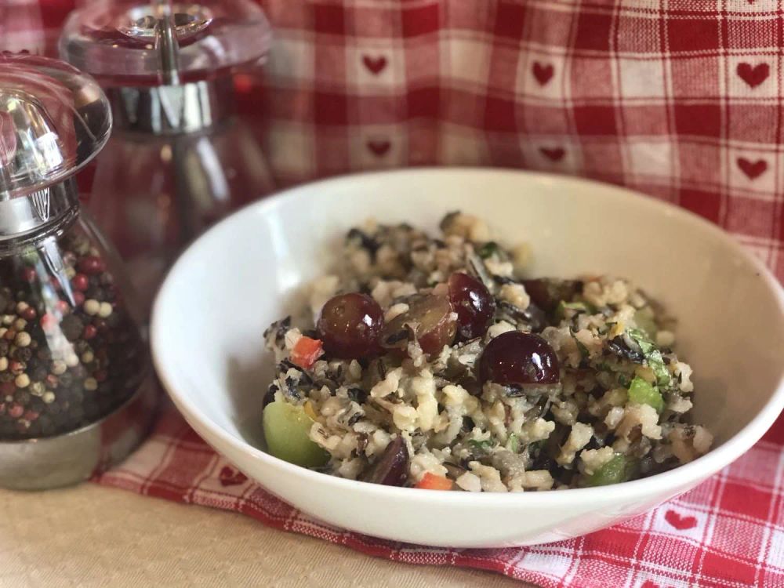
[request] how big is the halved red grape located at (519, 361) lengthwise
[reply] approximately 2.0 centimetres
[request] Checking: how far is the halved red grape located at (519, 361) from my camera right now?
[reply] approximately 31.9 centimetres
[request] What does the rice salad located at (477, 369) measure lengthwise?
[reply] approximately 11.1 centimetres
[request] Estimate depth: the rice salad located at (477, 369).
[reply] approximately 33.2 centimetres
